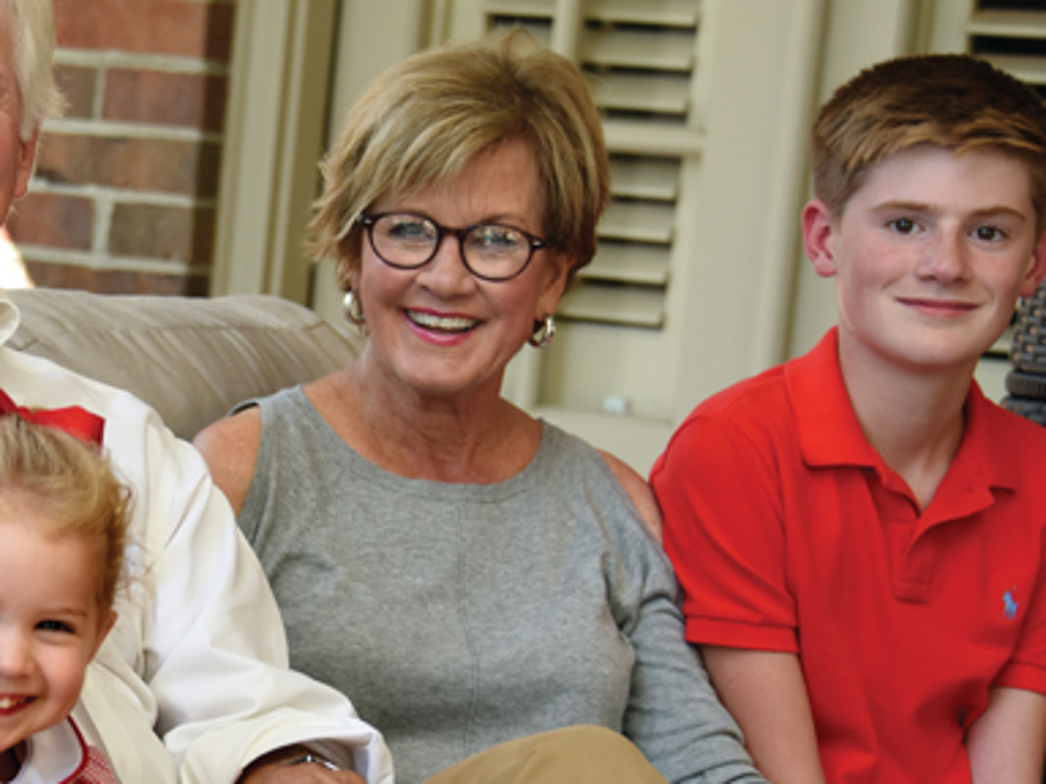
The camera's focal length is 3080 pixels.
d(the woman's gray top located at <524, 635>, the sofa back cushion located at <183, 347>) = 0.42 m
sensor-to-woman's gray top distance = 1.98 m
